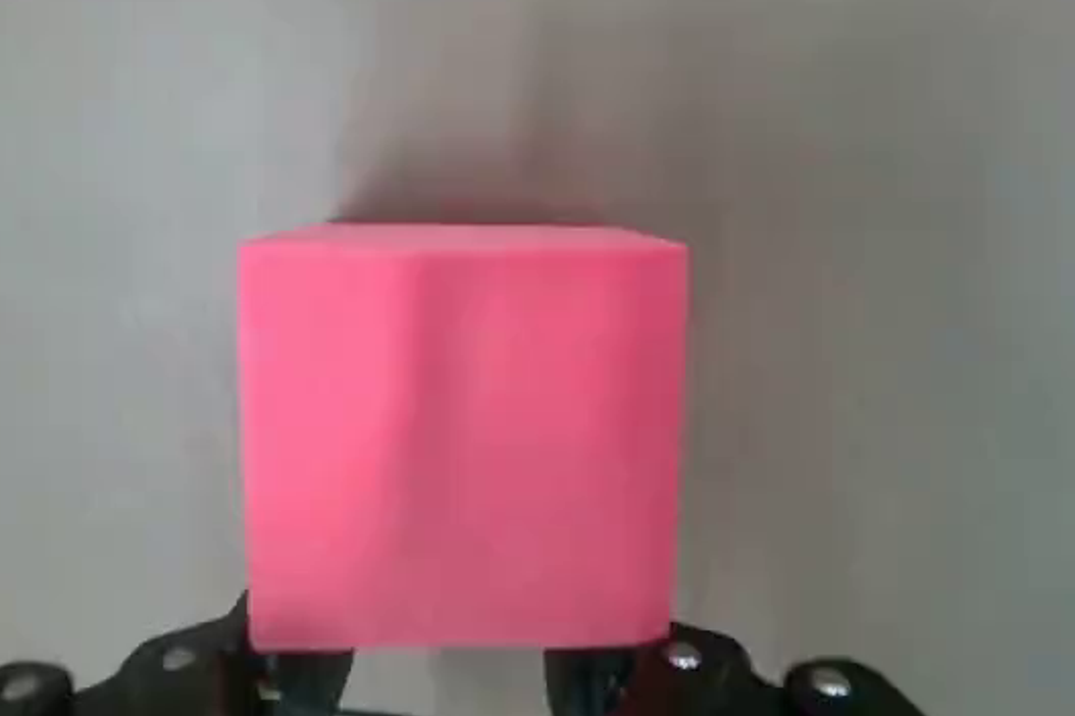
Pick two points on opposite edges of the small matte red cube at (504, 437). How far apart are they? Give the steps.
Actual size ≈ 5.7 cm
Opposite edges: (243, 437), (678, 437)
Size in pixels = 678 - 243 = 435 px
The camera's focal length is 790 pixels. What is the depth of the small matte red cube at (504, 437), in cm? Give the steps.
Distance = focal length × actual size / size in pixels = 790 × 5.7 / 435 = 10.4 cm
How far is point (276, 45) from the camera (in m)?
0.155
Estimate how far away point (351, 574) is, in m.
0.104
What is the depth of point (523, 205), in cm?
16.3
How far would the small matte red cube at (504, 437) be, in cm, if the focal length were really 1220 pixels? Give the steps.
Distance = focal length × actual size / size in pixels = 1220 × 5.7 / 435 = 16.0 cm
